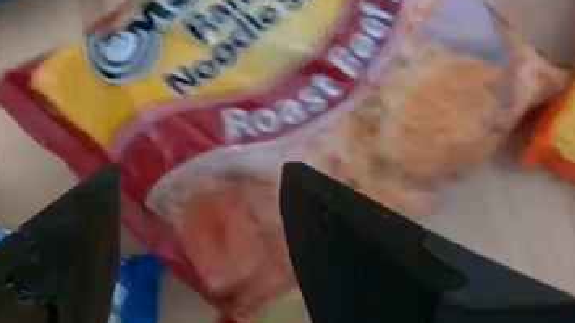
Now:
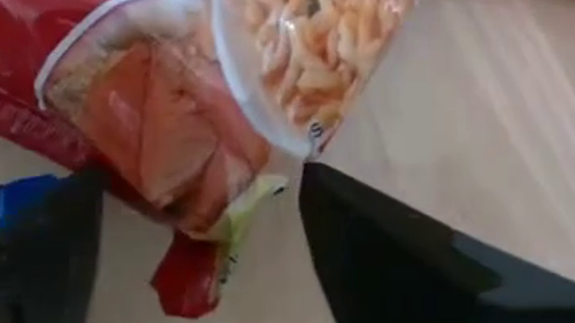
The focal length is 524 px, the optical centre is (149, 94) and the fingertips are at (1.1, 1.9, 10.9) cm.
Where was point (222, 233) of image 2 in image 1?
[257, 320]
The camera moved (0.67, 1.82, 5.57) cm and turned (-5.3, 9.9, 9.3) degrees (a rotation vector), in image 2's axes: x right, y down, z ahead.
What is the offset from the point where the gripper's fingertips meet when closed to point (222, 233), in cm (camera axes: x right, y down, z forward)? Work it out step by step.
In image 1: (257, 320)
Lens distortion: too large to triangulate
Depth ≈ 8.9 cm
Right of the camera = (x - centre x) * depth / focal length = (222 - 149) * 8.9 / 524 = 1.2 cm
Down from the camera = (y - centre y) * depth / focal length = (233 - 94) * 8.9 / 524 = 2.4 cm
Offset = (right, down, depth) - fingertips = (1.2, 2.4, 8.9) - (1.1, 1.9, 10.9) = (0.1, 0.5, -2.0) cm
Between the fingers? yes
